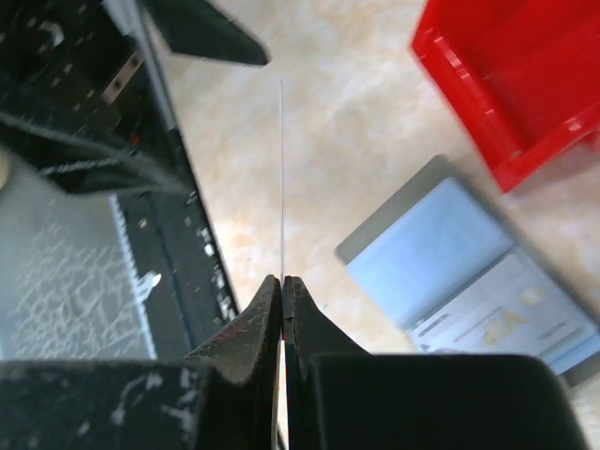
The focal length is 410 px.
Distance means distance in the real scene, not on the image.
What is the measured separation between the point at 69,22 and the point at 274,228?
0.696 ft

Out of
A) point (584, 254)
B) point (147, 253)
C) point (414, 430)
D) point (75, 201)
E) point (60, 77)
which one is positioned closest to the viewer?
point (414, 430)

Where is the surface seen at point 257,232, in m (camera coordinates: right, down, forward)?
(-0.039, 0.007, 0.374)

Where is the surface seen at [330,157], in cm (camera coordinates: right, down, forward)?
(2.5, -5.5, 33.7)

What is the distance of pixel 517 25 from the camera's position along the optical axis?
0.27 meters

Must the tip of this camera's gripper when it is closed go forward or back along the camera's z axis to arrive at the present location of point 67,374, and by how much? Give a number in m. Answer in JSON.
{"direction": "back", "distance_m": 0.116}

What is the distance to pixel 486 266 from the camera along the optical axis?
0.26m

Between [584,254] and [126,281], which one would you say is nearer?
[584,254]

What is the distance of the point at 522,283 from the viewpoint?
245 mm

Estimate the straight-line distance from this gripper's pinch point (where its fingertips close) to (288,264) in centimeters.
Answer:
20.5

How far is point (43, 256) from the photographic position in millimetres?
565

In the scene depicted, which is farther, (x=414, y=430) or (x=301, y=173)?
(x=301, y=173)

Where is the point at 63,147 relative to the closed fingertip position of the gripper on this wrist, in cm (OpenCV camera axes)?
(-11.5, -6.1, 5.4)

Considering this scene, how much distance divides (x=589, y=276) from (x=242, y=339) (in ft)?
0.78

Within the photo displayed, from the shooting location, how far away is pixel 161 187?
8.10 inches

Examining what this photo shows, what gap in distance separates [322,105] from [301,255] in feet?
0.42

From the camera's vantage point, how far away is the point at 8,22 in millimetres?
190

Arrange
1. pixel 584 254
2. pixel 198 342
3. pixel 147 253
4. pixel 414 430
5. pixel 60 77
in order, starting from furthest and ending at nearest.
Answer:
pixel 147 253
pixel 198 342
pixel 584 254
pixel 60 77
pixel 414 430

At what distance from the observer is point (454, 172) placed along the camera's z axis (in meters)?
0.28

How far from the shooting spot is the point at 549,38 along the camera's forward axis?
0.26 metres

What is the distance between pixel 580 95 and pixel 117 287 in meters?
0.47

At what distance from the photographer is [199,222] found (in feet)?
1.35

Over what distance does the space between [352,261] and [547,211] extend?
0.13m

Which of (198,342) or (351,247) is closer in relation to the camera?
(351,247)

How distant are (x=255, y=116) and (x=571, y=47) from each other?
249 millimetres

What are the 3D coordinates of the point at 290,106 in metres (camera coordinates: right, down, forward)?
(-0.009, -0.106, 0.362)

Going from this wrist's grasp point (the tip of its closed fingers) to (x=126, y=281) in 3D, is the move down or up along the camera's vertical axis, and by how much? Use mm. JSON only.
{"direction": "down", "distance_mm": 44}
